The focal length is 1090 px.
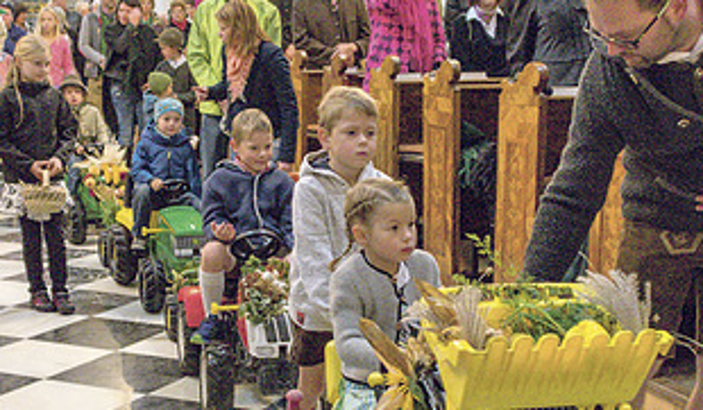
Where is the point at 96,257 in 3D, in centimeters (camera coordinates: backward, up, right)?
(-674, -33, -161)

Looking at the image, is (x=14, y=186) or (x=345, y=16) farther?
(x=345, y=16)

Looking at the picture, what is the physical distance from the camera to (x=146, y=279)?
5.20 metres

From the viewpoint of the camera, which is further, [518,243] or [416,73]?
[416,73]

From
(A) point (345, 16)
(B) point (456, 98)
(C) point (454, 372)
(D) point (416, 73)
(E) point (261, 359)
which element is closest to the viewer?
(C) point (454, 372)

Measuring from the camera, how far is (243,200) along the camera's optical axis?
405 cm

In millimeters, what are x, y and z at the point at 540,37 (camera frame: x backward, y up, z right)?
(-4988, 737, 825)

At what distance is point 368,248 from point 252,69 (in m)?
2.88

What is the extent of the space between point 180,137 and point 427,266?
10.1 feet

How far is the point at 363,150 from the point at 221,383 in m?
0.97

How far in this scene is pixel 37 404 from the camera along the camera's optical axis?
379cm

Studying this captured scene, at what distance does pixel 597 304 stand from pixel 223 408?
5.80 feet

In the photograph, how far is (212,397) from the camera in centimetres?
352

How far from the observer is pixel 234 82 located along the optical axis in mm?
5268

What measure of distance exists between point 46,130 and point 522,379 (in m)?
3.86

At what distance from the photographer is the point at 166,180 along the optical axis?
533 cm

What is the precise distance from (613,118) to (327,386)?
35.8 inches

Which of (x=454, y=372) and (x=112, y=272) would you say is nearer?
(x=454, y=372)

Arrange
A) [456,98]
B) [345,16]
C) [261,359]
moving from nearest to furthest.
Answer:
[261,359] → [456,98] → [345,16]

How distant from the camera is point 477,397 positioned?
6.17ft

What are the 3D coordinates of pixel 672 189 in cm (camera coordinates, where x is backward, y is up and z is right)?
(-253, 3, 71)

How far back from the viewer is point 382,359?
6.79ft

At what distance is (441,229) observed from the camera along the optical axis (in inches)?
200
